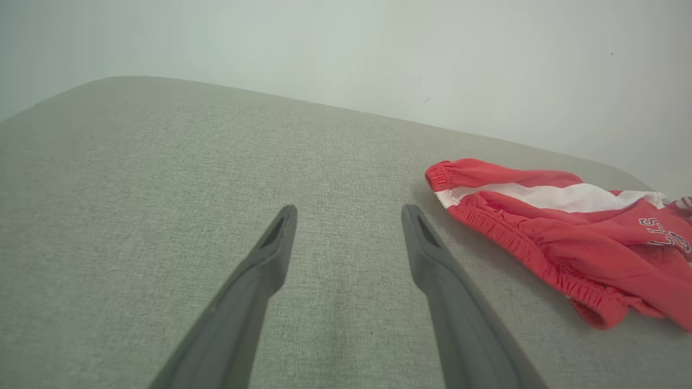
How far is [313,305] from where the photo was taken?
16.5cm

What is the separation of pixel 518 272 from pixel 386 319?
128 mm

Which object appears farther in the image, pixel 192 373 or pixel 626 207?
pixel 626 207

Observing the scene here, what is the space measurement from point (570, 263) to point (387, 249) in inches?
5.32

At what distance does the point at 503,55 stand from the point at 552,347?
1.936 feet

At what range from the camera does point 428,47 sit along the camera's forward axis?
1.744 feet

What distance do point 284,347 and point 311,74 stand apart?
54.1 cm

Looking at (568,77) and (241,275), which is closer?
(241,275)

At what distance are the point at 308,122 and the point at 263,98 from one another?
0.343ft

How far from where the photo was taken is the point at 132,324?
0.139 meters

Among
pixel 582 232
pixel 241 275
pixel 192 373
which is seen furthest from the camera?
pixel 582 232

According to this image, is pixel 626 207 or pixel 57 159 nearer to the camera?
pixel 57 159

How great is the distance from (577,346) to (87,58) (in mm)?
861

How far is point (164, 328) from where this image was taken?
0.463 ft

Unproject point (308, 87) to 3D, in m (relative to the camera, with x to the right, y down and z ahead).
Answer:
(-0.085, -0.258, 0.568)

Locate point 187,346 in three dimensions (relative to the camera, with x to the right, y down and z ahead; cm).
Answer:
(-3.5, 3.1, 5.7)

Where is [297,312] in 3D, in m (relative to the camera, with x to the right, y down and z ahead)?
(-0.031, 0.065, 0.161)

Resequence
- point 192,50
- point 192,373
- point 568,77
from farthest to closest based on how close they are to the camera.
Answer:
point 568,77
point 192,50
point 192,373

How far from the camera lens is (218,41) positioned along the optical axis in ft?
1.645

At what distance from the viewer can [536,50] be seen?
0.543 metres

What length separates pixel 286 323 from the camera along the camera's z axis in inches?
6.12

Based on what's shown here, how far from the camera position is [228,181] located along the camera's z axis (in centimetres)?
22.3

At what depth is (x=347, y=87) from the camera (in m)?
0.572
